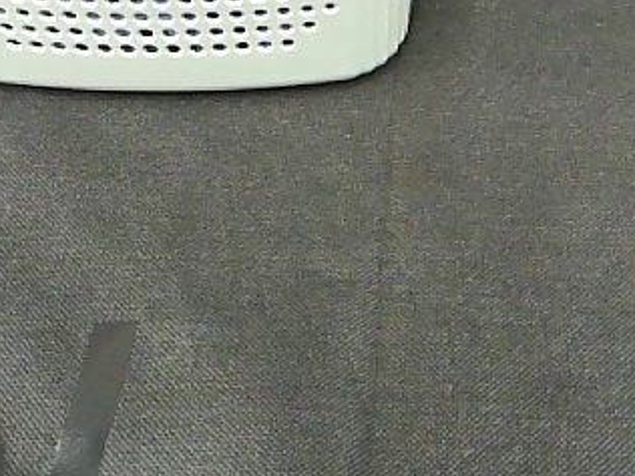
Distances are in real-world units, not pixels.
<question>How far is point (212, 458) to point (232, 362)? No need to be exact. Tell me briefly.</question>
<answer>Somewhere around 4cm.</answer>
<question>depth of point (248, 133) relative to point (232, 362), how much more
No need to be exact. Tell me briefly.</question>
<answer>Just about 7cm.</answer>
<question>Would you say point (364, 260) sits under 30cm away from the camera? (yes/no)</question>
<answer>No</answer>
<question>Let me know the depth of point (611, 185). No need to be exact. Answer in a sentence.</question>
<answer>I'd estimate 42cm.</answer>
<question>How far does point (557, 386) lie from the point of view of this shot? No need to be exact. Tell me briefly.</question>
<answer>Depth: 37cm.</answer>
